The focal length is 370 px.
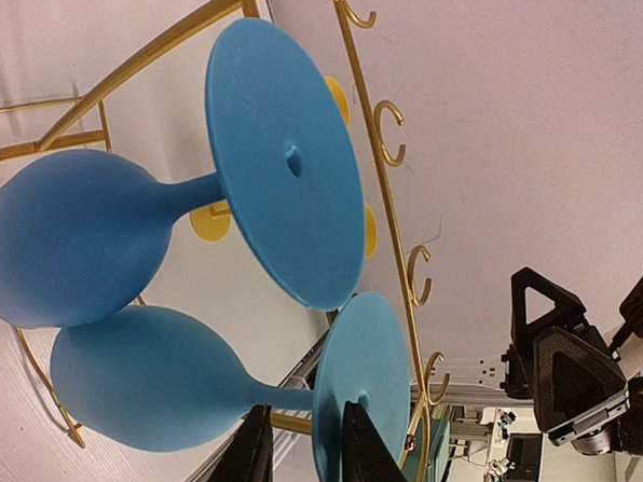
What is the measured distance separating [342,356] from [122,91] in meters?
0.433

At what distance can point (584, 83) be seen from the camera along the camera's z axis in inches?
18.73

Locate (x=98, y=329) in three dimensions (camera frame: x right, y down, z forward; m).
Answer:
(-0.096, 0.039, 0.136)

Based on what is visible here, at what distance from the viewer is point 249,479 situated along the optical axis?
6.2cm

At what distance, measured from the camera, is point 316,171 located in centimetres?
9.6

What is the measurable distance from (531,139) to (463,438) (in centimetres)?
383.8

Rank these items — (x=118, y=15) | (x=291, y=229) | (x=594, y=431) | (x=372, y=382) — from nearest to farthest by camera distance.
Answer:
1. (x=291, y=229)
2. (x=372, y=382)
3. (x=594, y=431)
4. (x=118, y=15)

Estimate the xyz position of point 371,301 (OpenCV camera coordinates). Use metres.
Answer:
(0.016, 0.019, 0.114)

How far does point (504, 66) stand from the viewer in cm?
53.4

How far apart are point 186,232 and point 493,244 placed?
55.8 centimetres

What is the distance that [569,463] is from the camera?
3495 mm

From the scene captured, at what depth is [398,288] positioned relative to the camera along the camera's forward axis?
809 mm

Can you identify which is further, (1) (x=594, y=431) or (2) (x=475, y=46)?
(2) (x=475, y=46)

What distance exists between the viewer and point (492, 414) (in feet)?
10.888

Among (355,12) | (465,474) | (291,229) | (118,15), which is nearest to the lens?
(291,229)

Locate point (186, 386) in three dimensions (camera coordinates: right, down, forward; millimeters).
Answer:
(-52, 57, 128)

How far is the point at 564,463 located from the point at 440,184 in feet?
16.953

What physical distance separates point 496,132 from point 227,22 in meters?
0.514

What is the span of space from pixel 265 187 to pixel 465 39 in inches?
25.15

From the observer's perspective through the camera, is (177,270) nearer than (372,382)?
No

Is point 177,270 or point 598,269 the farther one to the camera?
point 598,269

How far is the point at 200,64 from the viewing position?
48.9cm

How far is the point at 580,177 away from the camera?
0.541 metres
